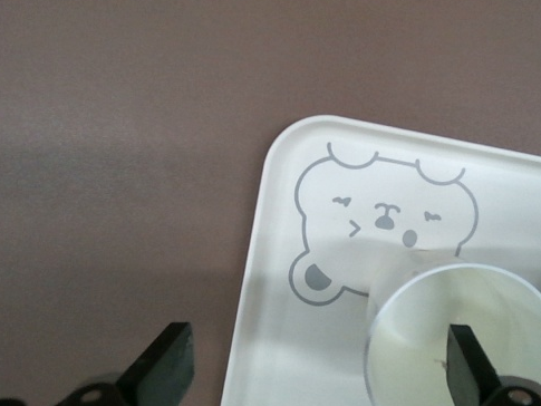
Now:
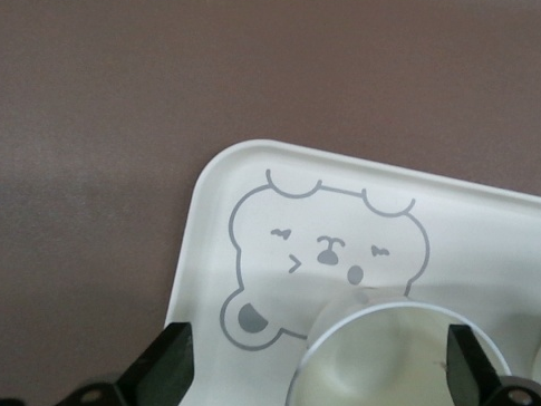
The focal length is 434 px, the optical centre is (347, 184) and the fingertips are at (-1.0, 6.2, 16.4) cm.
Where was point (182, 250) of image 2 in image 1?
[255, 218]
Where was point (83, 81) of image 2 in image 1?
[158, 64]
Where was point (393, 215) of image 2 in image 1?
[444, 184]
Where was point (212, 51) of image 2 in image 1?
[274, 32]
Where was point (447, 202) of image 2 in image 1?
[495, 171]
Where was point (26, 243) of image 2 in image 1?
[118, 212]
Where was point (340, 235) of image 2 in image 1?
[396, 202]
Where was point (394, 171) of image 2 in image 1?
[445, 142]
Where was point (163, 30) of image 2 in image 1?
[227, 13]
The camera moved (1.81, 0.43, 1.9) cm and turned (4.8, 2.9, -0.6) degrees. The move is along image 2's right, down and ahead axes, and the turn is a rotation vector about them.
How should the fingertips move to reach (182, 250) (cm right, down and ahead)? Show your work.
In image 1: (255, 218)
Lens distortion: small
Without the rotation = (255, 218) rotated by (-4.8, -2.9, 0.6) degrees = (230, 254)
Disparity in x = 230 - 182 = 48 px
Pixels from centre = 230 - 347 = -117 px
Depth = (focal length * move right - pixels from centre * move ahead) / disparity = (434 * 1.81 - (-117) * 1.9) / 48 = (785.54 - (-222.3)) / 48 = 1007.84 / 48 = 21.0 cm
Right of the camera = (x - centre x) * depth / focal length = (182 - 347) * 21.0 / 434 = -8.0 cm
Down from the camera = (y - centre y) * depth / focal length = (250 - 184) * 21.0 / 434 = 3.2 cm
Offset = (right, down, depth) - fingertips = (-8.0, 3.2, 21.0) - (-1.0, 6.2, 16.4) = (-7.0, -3.0, 4.6) cm
Between the fingers? no
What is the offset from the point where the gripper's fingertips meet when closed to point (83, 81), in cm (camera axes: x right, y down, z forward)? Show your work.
In image 1: (158, 64)
Lens distortion: small
Without the rotation = (158, 64) rotated by (-4.8, -2.9, 0.6) degrees = (136, 98)
Disparity in x = 136 - 83 = 53 px
Pixels from centre = 136 - 347 = -211 px
Depth = (focal length * move right - pixels from centre * move ahead) / disparity = (434 * 1.81 - (-211) * 1.9) / 53 = (785.54 - (-400.9)) / 53 = 1186.44 / 53 = 22.4 cm
Right of the camera ≈ -13.8 cm
Down from the camera ≈ -5.4 cm
Offset = (right, down, depth) - fingertips = (-13.8, -5.4, 22.4) - (-1.0, 6.2, 16.4) = (-12.8, -11.6, 6.0) cm
Between the fingers? no
